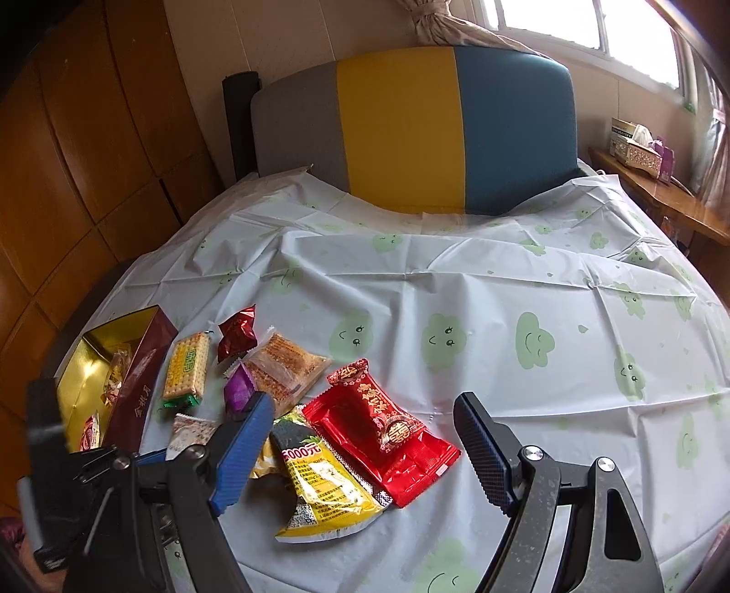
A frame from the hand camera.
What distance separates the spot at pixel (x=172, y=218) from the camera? 1.044 m
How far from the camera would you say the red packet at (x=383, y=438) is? 0.185 m
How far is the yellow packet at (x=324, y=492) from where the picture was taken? 0.157 m
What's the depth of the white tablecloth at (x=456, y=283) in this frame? 0.306 m
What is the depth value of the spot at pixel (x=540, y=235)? 0.529 m
